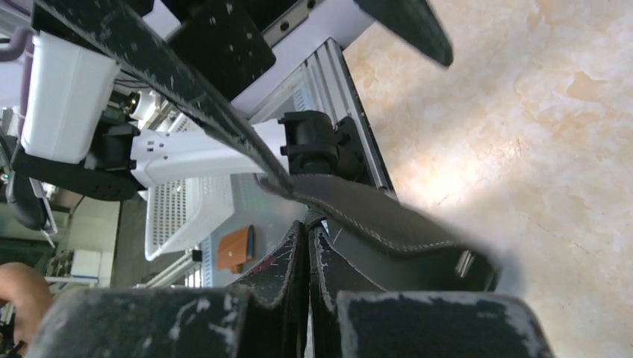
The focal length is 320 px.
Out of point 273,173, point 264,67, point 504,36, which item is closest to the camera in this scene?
point 273,173

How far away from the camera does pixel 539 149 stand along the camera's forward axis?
35.4cm

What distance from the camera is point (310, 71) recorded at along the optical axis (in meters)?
0.68

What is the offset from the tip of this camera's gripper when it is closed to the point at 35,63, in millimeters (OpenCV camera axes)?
(-221, -115, 107)

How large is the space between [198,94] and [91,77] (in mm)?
214

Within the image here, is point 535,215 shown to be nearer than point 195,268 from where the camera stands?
Yes

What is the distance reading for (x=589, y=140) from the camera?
324mm

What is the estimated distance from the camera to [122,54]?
123 millimetres

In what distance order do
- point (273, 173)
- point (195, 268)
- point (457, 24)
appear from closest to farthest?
1. point (273, 173)
2. point (457, 24)
3. point (195, 268)

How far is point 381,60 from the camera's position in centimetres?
55.3

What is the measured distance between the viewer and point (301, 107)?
0.67 meters

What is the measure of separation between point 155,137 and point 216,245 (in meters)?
0.41

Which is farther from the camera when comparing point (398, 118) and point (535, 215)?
point (398, 118)

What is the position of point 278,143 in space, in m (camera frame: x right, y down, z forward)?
(-0.049, -0.049, 0.418)

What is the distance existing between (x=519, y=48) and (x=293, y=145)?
306 mm

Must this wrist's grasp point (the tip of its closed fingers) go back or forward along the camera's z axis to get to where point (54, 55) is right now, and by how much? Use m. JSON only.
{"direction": "forward", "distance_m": 0.103}

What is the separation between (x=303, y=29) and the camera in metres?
0.65

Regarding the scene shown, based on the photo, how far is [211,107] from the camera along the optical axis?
133mm

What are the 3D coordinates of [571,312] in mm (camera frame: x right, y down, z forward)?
(240, 124, 300)

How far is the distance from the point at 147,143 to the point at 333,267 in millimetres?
383

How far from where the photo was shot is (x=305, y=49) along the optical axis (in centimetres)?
68.4

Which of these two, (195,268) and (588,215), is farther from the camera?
(195,268)

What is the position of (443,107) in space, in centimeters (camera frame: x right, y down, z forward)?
(17.7, -10.4, 45.0)

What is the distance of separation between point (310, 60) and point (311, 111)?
299 mm

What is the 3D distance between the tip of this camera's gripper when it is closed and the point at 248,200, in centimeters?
57.9

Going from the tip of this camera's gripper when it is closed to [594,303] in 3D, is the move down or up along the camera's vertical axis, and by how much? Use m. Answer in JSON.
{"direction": "down", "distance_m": 0.091}

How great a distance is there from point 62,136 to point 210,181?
387mm
